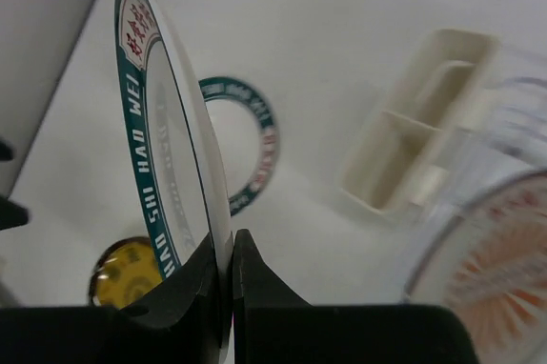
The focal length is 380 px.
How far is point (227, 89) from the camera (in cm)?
46.6
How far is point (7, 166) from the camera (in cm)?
69.6
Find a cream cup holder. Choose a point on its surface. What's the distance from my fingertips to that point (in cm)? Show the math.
Where the fingertips would meet: pixel (230, 237), depth ≈ 14.9 cm
Cream cup holder: pixel (442, 95), depth ≈ 24.9 cm
Forward = object depth - fingertip depth = 24.9 - 14.9 = 10.0 cm
Right of the fingertips ≈ 13.8 cm
Down from the fingertips ≈ -8.1 cm
Total distance = √(forward² + right² + down²) = √(10.0² + 13.8² + (-8.1)²) = 18.9 cm
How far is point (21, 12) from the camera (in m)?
0.602
